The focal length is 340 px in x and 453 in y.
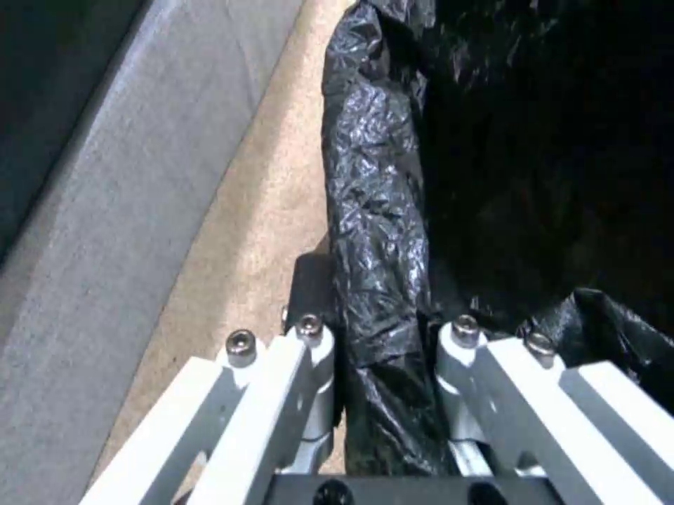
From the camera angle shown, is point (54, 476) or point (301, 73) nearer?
point (54, 476)

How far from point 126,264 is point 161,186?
6.6 cm

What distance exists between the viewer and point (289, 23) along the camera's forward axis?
51.5 cm

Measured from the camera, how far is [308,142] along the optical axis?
45.2 cm

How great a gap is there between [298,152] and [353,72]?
320 millimetres

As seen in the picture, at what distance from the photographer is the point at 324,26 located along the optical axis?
1.718 ft

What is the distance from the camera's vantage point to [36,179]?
0.229 meters

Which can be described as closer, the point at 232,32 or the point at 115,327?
the point at 115,327

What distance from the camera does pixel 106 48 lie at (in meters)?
0.262

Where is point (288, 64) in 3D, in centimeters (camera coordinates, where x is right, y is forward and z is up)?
(-7.1, 50.6, 20.9)

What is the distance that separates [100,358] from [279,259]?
0.621ft

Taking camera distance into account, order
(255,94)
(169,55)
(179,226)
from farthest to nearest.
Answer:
(255,94) > (179,226) > (169,55)

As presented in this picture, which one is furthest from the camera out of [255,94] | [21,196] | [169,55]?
[255,94]

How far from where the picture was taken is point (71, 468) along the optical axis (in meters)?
0.310

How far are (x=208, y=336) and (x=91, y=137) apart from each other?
188 millimetres

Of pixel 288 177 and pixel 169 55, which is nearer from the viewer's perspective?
pixel 169 55

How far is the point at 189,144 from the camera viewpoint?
0.368m

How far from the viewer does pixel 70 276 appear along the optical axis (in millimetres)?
272

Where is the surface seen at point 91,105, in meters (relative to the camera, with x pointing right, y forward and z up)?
(-0.189, 0.261, 0.085)

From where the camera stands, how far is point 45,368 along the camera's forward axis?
0.268 meters

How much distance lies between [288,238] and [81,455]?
0.846 ft

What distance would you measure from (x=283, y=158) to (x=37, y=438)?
32.3 cm

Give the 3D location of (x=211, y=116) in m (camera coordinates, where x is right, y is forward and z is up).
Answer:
(-0.144, 0.393, 0.118)
